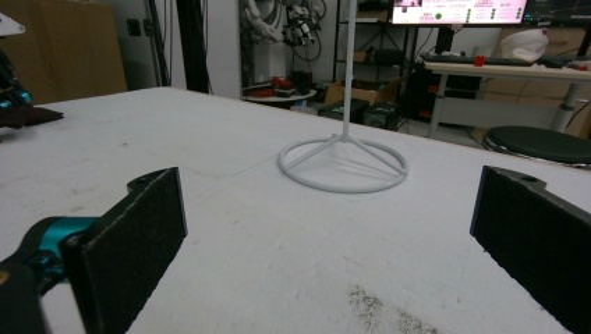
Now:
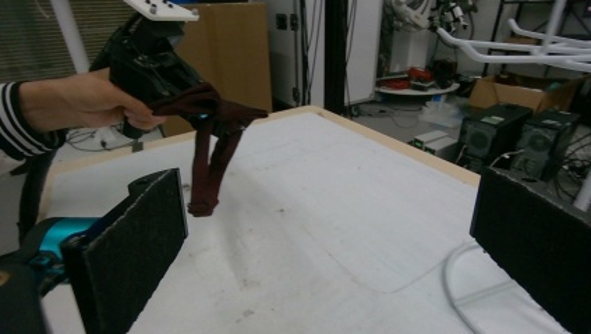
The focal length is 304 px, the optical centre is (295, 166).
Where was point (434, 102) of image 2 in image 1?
[297, 106]
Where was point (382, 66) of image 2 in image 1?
[247, 76]
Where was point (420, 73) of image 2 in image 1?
[281, 81]
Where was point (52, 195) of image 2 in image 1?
out of view
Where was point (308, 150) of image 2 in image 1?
[159, 108]
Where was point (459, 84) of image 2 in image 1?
[315, 90]
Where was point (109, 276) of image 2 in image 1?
on the gripper
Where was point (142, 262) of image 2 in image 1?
on the gripper
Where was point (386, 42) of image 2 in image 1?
[248, 54]
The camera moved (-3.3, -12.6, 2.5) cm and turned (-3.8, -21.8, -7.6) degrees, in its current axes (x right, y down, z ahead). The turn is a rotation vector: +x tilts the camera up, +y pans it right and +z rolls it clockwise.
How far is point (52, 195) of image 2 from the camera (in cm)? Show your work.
Same point in image 1: out of view, so can't triangulate
Depth ~ 43.7 cm
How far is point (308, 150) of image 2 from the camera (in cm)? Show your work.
Same point in image 1: (159, 108)
Lens distortion: small
With the camera's turn undone = (159, 108) rotated by (3.8, 21.8, 7.6) degrees = (291, 83)
Parallax in y = 83 - 150 = -67 px
Pixels from centre = 83 - 166 = -83 px
Depth = (focal length * move down - pixels from centre * move ahead) / parallax = (304 * (-12.6) - (-83) * 2.5) / (-67) = (-3830.4 - (-207.5)) / (-67) = -3622.9 / (-67) = 54.1 cm
